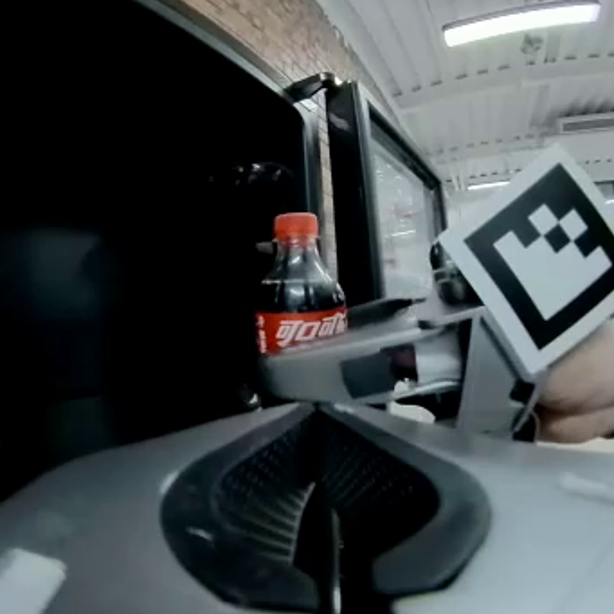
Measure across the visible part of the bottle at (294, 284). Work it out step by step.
Physical size ≈ 4.8 cm
Edge pixels: (260, 284), (339, 284)
Size in the image = 339 - 260 = 79 px
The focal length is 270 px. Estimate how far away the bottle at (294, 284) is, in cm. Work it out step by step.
Distance = focal length · physical size / size in the image = 270 · 4.8 / 79 = 16.4 cm
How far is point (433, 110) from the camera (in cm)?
285.6
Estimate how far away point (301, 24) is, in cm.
104.2
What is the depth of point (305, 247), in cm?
17.2
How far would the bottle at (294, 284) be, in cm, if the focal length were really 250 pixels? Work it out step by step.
Distance = focal length · physical size / size in the image = 250 · 4.8 / 79 = 15.2 cm
